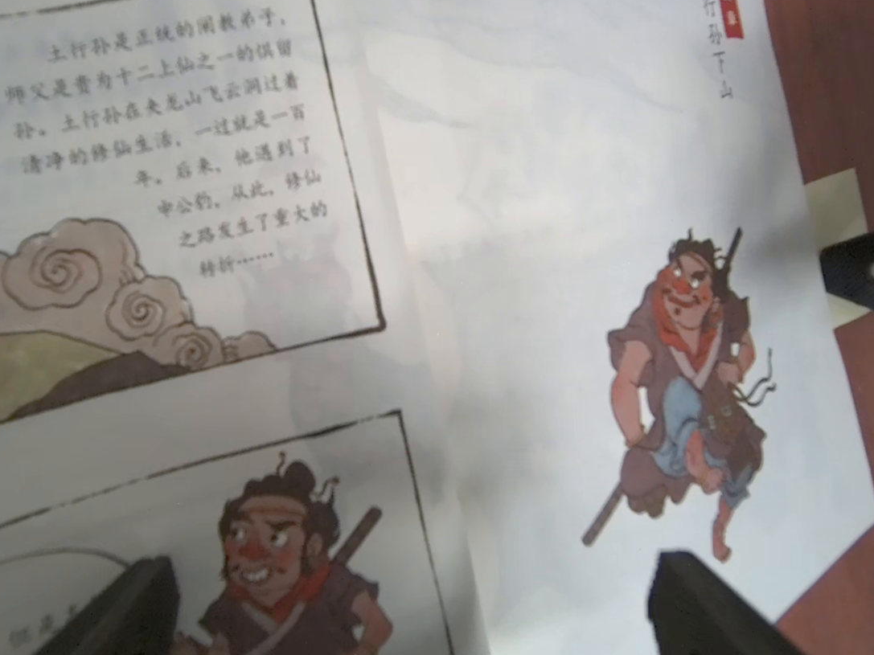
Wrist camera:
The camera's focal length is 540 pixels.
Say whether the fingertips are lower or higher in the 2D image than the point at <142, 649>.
Higher
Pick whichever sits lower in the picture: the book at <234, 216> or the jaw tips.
The jaw tips
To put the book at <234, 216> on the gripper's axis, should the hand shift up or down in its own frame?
Up
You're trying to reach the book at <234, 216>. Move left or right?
Left
